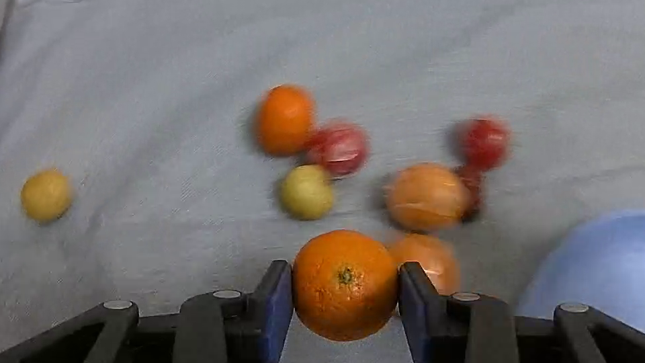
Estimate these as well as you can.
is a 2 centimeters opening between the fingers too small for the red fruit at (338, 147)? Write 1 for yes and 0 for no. 1
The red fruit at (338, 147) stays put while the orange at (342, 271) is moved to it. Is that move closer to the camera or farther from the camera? Farther.
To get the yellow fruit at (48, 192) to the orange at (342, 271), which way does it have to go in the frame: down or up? Down.
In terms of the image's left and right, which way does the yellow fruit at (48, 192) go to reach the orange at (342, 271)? Right.
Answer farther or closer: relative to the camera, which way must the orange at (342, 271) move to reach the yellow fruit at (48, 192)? Farther.
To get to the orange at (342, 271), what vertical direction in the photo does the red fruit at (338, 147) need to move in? Down.
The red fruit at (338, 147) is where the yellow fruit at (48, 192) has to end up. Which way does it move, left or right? Right.
